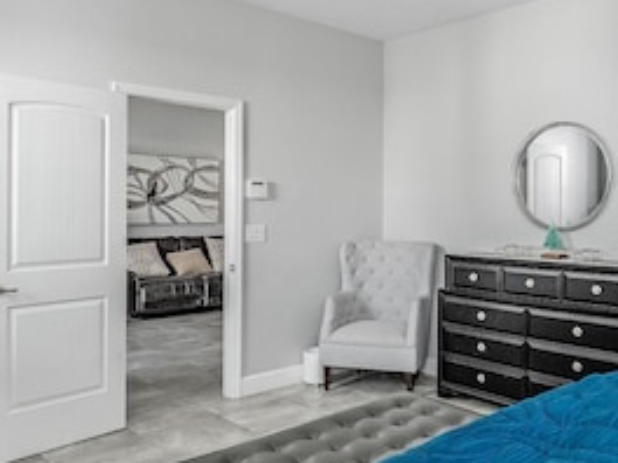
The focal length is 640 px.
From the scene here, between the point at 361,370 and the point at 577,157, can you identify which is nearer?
the point at 577,157

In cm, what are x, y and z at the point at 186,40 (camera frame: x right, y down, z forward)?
(-77, -125, 432)

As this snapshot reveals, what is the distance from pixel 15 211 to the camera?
3.62 meters

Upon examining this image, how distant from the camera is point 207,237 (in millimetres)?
9001

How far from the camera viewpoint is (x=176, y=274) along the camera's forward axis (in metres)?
8.35

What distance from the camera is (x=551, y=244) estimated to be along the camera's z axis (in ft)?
13.4

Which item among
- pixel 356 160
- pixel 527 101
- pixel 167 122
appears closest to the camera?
pixel 527 101

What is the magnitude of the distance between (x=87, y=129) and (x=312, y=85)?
1813 mm

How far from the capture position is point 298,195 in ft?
16.2

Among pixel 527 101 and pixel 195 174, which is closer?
pixel 527 101

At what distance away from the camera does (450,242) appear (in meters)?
4.88

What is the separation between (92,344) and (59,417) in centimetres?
42

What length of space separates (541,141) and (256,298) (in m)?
2.32

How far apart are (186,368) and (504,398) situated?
276cm

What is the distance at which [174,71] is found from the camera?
14.0ft

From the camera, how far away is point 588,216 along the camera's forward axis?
13.0 ft

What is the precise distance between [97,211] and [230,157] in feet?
3.67

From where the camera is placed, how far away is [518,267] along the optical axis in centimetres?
394

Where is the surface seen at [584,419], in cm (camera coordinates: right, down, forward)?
(77, 52, 169)

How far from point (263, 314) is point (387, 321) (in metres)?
0.93

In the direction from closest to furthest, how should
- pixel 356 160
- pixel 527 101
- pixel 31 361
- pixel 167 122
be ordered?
pixel 31 361, pixel 527 101, pixel 356 160, pixel 167 122

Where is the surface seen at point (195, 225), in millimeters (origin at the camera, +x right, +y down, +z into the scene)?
(-1471, -83, 8957)

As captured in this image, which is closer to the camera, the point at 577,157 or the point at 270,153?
the point at 577,157
